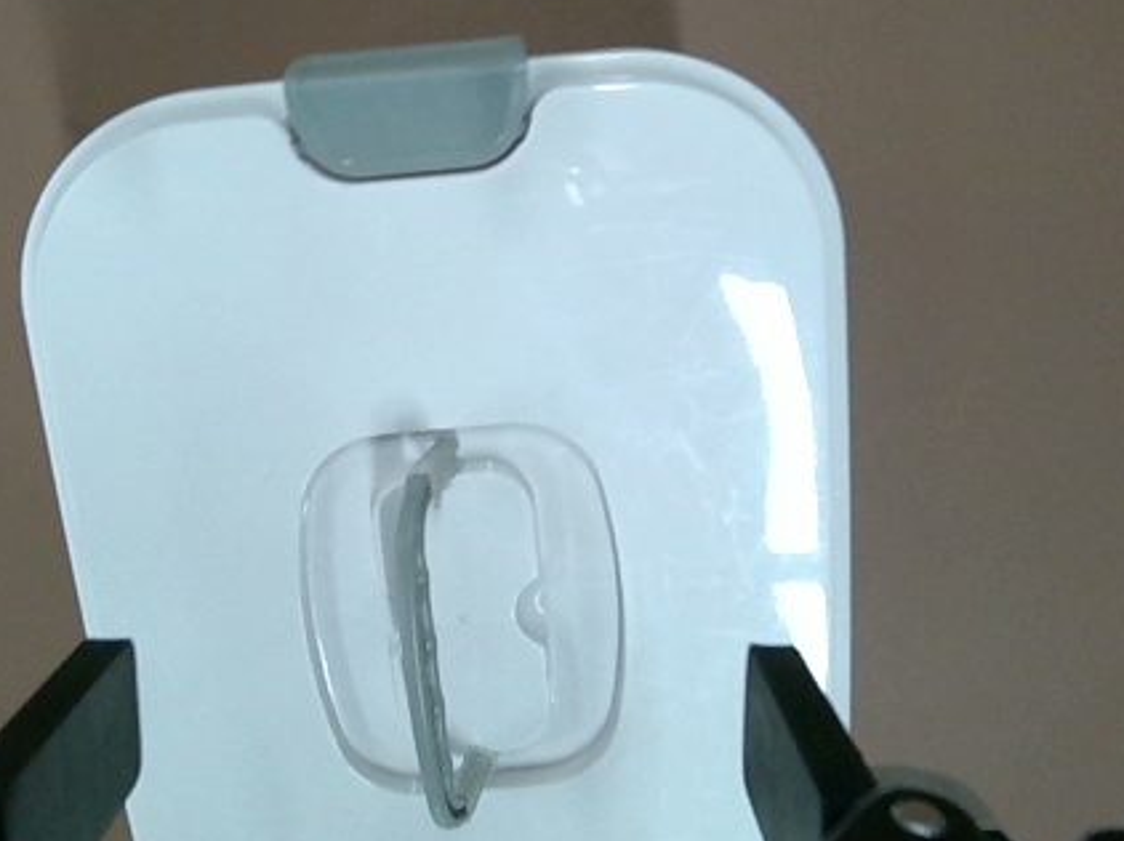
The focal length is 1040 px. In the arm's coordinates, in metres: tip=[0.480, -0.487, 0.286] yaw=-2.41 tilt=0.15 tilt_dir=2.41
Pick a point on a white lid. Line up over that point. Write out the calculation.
White lid: at (613, 296)
Going straight down, the gripper lands at: (463, 412)
Offset right in the picture ≈ 0.044 m
Offset up in the picture ≈ 0.034 m
Picture right, in the arm's axes = (cos(yaw), sin(yaw)) = (cos(-2.41), sin(-2.41)) = (-0.744, -0.668)
Picture up, in the arm's axes = (-sin(yaw), cos(yaw)) = (0.668, -0.744)
Move = offset right × picture right + offset up × picture up = 0.044 × (-0.744, -0.668) + 0.034 × (0.668, -0.744) = (-0.010, -0.055) m
New position = tip + move = (0.480, -0.487) + (-0.010, -0.055) = (0.470, -0.542) m
Distance to move = √((-0.010)² + (-0.055)²) = 0.056 m
Lined up before the move (within 0.02 m)? 0.056 ≥ 0.02, so no
